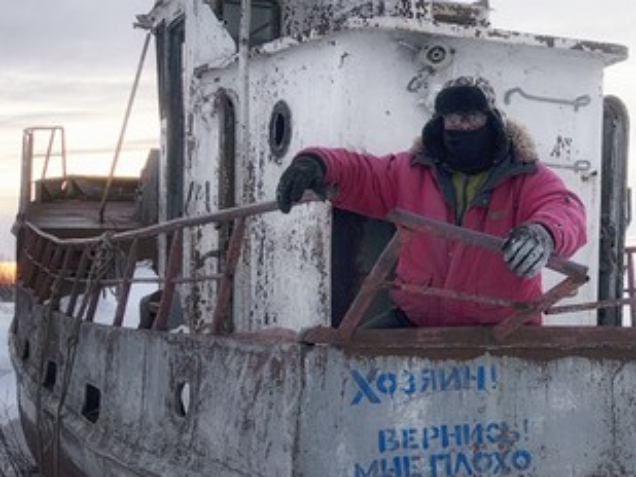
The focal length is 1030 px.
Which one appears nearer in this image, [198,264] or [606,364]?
[606,364]

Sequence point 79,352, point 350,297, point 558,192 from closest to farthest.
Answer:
point 558,192
point 350,297
point 79,352

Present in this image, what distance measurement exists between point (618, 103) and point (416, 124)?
4.64 feet

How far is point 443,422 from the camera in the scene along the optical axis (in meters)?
3.43

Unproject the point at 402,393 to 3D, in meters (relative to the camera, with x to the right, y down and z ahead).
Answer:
(0.28, 0.51, 3.39)

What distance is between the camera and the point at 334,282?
207 inches

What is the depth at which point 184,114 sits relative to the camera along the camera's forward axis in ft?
23.6

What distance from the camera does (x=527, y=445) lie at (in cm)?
348

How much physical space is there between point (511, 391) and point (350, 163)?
1.31 m

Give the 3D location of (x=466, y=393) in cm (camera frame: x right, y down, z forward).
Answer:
(50, 53, 343)

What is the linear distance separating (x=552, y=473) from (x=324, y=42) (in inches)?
109

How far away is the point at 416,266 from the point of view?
429 cm

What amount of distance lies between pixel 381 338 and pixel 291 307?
2.27 metres

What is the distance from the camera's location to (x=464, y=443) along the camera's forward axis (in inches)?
135

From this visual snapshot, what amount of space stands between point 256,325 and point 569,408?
2.80m

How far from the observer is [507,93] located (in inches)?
216

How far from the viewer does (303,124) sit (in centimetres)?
557

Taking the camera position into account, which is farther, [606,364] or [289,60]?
[289,60]

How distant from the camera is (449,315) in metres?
4.29

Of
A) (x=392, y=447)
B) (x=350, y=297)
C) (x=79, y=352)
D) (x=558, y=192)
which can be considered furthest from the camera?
(x=79, y=352)

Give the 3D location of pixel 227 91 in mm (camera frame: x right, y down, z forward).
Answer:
(-522, -882, 6439)

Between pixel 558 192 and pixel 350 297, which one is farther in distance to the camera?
pixel 350 297

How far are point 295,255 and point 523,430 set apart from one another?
7.63 ft
